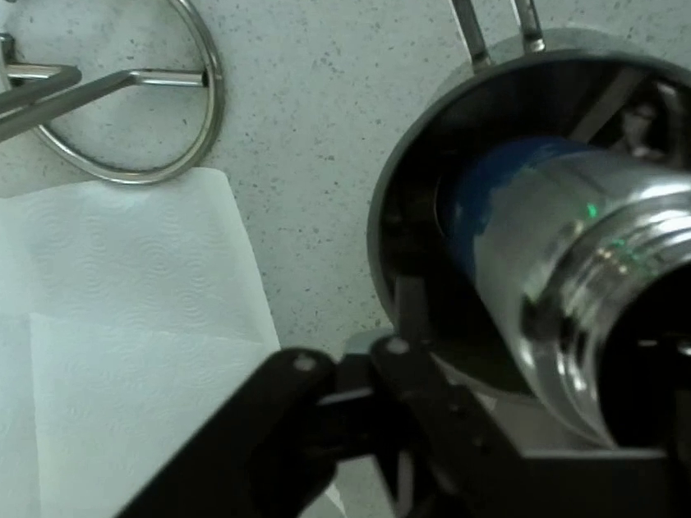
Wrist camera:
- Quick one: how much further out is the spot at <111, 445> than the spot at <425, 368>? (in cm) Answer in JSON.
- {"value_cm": 36.9}
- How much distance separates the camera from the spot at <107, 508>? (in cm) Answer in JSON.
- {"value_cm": 52.9}
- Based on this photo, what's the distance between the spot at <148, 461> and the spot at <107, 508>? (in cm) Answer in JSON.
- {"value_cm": 7.6}
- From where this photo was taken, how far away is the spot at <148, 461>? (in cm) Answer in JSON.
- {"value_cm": 49.4}
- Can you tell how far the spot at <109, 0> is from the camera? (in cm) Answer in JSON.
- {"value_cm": 34.7}
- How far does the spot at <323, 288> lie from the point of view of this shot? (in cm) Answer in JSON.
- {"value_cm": 41.0}
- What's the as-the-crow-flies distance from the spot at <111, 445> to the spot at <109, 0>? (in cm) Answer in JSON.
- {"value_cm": 32.4}
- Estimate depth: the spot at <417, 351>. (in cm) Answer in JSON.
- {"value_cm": 12.4}
